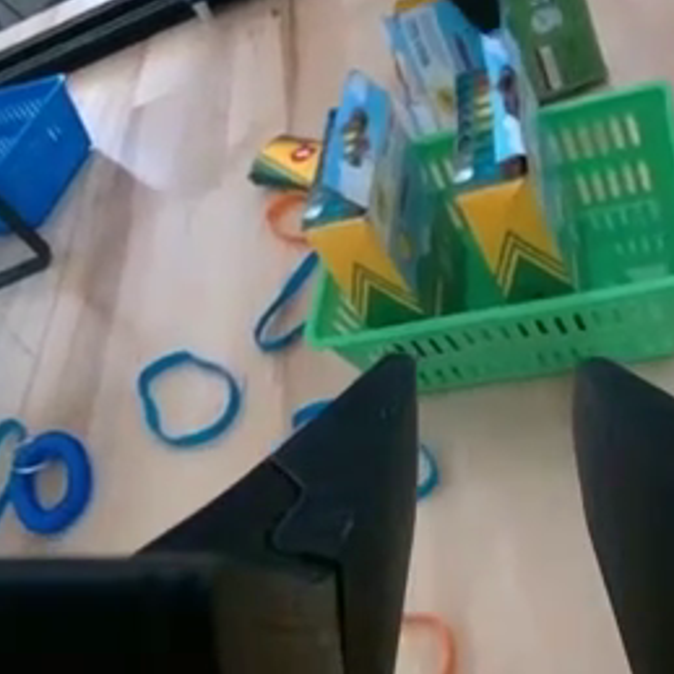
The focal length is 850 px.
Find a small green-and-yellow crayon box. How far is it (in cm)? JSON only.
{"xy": [506, 191], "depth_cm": 28.6}
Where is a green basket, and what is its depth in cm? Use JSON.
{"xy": [610, 131], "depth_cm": 36.6}
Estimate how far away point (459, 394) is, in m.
0.36
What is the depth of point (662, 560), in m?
0.08
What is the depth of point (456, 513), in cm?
31.9
